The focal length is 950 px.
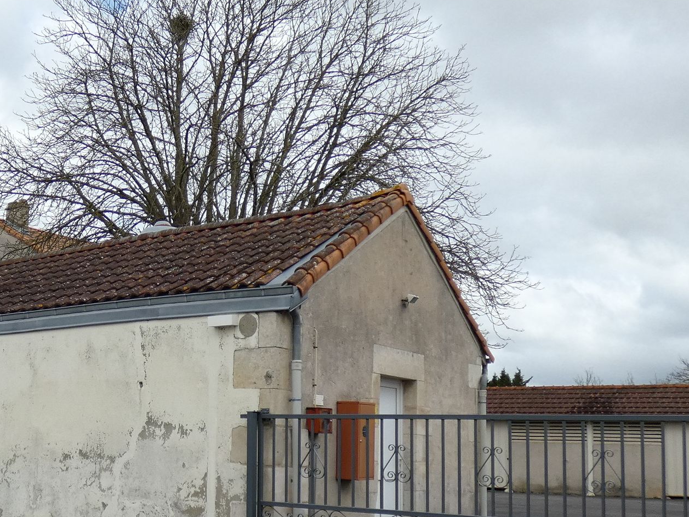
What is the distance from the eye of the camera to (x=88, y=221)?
68.9ft

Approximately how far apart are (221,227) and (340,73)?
12.4 m

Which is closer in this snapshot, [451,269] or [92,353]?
[92,353]

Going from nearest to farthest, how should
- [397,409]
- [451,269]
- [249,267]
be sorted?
[249,267]
[397,409]
[451,269]

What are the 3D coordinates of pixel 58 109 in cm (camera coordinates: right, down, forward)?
(-660, -348, 2160)

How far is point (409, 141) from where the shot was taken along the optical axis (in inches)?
885

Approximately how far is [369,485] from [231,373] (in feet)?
5.84

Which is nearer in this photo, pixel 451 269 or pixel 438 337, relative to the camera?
pixel 438 337

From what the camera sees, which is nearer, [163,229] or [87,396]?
[87,396]

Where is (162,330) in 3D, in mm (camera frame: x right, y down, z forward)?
(-1751, 684, 8981)

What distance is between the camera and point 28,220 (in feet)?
71.3

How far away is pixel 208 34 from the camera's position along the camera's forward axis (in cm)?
2283

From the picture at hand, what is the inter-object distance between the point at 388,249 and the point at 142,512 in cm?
408

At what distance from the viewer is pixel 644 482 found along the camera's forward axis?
6.11 m

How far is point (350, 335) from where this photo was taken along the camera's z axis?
9884 millimetres

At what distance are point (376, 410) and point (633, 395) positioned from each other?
2225 cm

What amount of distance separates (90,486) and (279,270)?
9.61 ft

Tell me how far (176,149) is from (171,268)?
12.5 m

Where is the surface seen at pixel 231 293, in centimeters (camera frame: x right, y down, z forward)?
(-104, 31, 867)

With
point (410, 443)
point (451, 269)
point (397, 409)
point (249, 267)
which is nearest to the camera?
point (410, 443)

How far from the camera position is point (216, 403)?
851 cm

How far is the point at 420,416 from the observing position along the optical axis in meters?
7.27

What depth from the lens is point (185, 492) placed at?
8560mm
